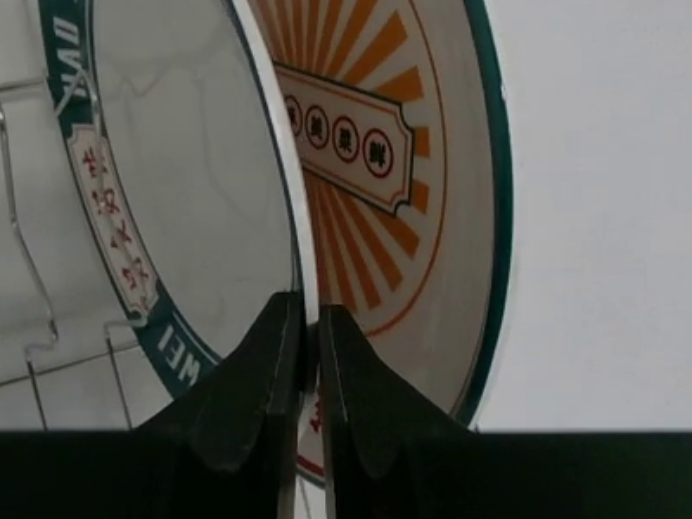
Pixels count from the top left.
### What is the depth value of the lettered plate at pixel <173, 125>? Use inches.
7.6 in

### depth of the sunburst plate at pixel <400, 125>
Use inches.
5.5 in

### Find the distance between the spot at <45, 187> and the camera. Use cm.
27.6 cm

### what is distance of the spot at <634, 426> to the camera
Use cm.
36.2 cm

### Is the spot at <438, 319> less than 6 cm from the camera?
no

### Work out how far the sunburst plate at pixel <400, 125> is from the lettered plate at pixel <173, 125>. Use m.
0.082 m

